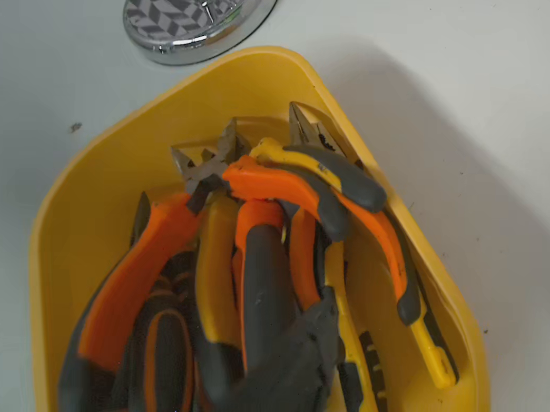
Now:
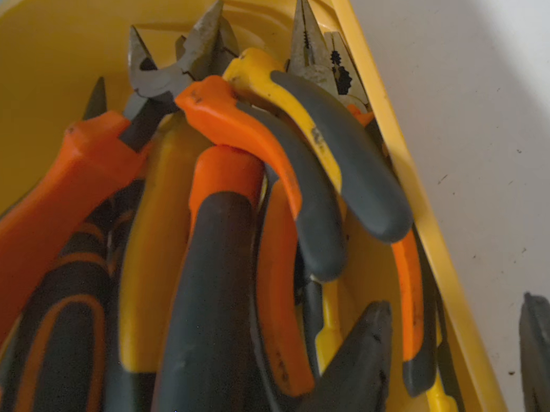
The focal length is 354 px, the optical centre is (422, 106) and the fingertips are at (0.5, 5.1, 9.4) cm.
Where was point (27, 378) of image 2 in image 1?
[142, 356]
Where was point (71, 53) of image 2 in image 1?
[128, 172]
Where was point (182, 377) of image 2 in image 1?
[260, 307]
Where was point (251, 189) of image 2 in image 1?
[277, 222]
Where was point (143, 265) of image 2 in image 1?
[210, 281]
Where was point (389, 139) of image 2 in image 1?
[368, 165]
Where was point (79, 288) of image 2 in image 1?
[166, 307]
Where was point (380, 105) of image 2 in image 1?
[361, 149]
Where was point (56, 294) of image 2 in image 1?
[153, 312]
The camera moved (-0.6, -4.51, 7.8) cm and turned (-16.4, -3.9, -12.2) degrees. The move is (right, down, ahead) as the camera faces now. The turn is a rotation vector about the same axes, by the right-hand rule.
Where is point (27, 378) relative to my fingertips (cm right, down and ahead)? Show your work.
In image 1: (142, 356)
Lens distortion: small
Corrected for the turn = (142, 356) rotated by (16.4, 3.9, 12.2) degrees = (179, 170)
Disparity in y = 170 - 378 = -208 px
Pixels from centre = 170 - 106 = 64 px
Depth = (focal length * move down - pixels from centre * move ahead) / disparity = (354 * (-4.51) - 64 * 7.8) / (-208) = (-1596.54 - 499.2) / (-208) = -2095.74 / (-208) = 10.1 cm
Right of the camera: about -11.3 cm
Down from the camera: about 7.2 cm
Offset = (right, down, depth) - fingertips = (-11.3, 7.2, 10.1) - (0.5, 5.1, 9.4) = (-11.8, 2.1, 0.7) cm
If I closed now, would that point be between the fingertips? no
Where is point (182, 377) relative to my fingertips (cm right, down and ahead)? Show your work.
In image 1: (260, 307)
Lens distortion: small
Corrected for the turn = (260, 307) rotated by (16.4, 3.9, 12.2) degrees = (278, 156)
Disparity in y = 156 - 377 = -221 px
Pixels from centre = 156 - 106 = 50 px
Depth = (focal length * move down - pixels from centre * move ahead) / disparity = (354 * (-4.51) - 50 * 7.8) / (-221) = (-1596.54 - 390) / (-221) = -1986.54 / (-221) = 9.0 cm
Right of the camera: about -6.2 cm
Down from the camera: about 6.4 cm
Offset = (right, down, depth) - fingertips = (-6.2, 6.4, 9.0) - (0.5, 5.1, 9.4) = (-6.7, 1.3, -0.4) cm
If I closed now, would that point be between the fingertips? no
